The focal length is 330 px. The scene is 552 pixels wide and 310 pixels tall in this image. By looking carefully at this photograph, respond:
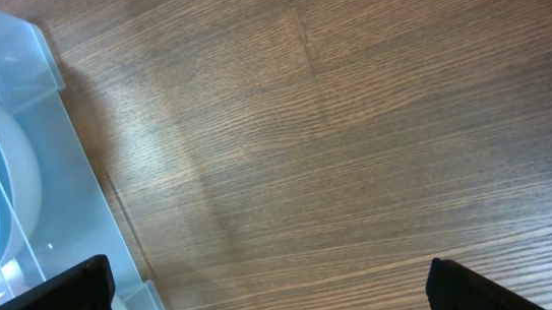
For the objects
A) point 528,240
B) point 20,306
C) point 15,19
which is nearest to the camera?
point 20,306

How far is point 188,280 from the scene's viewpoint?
1.031 feet

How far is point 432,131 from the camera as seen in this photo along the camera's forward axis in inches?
9.78

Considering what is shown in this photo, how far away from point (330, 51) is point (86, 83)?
0.738 feet

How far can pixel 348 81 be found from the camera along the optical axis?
0.840ft

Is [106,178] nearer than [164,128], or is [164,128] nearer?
[164,128]

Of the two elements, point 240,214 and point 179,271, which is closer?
point 240,214

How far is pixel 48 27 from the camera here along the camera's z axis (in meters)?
0.306

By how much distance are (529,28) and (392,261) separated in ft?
0.650

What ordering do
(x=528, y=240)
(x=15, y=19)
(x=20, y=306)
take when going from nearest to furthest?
(x=20, y=306)
(x=528, y=240)
(x=15, y=19)

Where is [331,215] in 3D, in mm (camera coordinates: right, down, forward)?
(47, 51, 275)

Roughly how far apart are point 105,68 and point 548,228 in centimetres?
38.6

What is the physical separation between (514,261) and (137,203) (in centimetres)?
32.2

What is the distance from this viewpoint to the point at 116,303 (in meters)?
0.310

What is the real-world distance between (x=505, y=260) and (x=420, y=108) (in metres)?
0.135

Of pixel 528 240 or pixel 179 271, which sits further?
pixel 179 271

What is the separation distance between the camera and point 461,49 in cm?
23.6

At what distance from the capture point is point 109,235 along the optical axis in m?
0.322

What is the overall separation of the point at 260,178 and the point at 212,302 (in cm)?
13.1

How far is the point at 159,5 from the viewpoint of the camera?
27.9cm

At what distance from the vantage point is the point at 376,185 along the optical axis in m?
0.263

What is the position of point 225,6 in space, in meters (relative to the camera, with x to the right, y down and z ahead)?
(-0.041, -0.121, 0.268)

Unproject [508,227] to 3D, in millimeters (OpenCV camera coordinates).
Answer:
(177, 55, 247)
